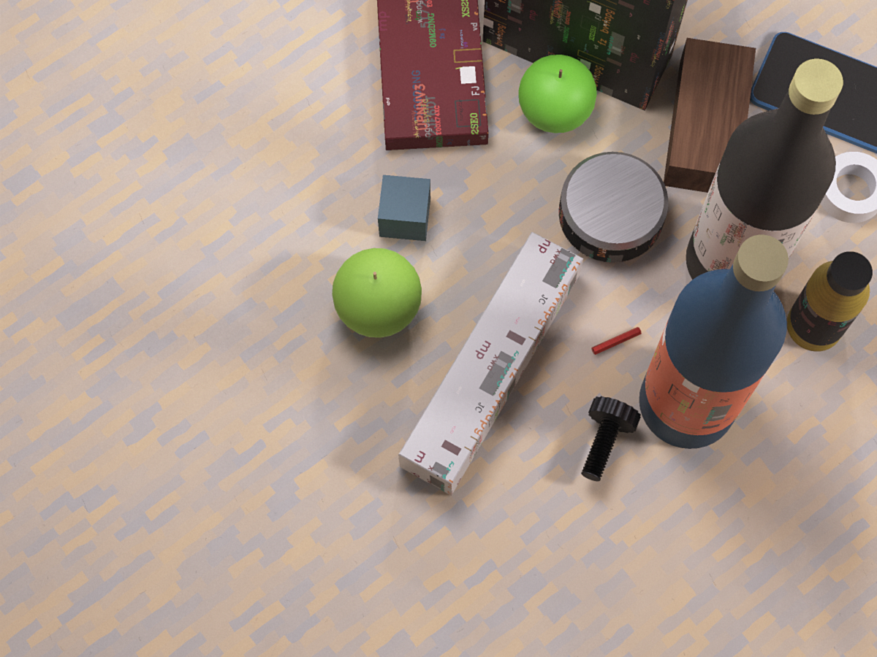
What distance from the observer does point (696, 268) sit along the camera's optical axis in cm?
122.8

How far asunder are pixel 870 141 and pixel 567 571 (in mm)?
436

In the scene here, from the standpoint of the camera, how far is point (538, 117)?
1.25 m

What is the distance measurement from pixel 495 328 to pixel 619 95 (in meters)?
0.24

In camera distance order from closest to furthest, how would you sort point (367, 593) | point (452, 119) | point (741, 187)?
point (741, 187) < point (367, 593) < point (452, 119)

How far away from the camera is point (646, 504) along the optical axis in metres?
1.19

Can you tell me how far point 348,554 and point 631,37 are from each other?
0.45 m

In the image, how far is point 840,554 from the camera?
1177 millimetres

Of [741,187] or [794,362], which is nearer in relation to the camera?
[741,187]

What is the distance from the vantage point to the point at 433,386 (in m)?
1.22

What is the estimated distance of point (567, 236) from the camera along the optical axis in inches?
49.26

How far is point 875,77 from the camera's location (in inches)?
51.17

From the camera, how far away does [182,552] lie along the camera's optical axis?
1.18 meters

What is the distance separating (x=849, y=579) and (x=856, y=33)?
466 millimetres

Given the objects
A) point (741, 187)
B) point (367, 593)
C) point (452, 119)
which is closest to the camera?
point (741, 187)

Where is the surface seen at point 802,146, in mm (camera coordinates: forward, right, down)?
(1024, 238, -119)

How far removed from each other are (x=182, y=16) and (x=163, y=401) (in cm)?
34.1

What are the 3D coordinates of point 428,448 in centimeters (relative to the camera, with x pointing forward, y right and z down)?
(116.4, -0.7, 8.9)

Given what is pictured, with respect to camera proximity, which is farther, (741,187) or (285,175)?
(285,175)

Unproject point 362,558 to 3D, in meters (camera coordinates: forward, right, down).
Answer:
(1.177, -0.057, 0.173)

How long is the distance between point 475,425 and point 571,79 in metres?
0.29

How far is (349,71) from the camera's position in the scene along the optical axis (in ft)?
4.30
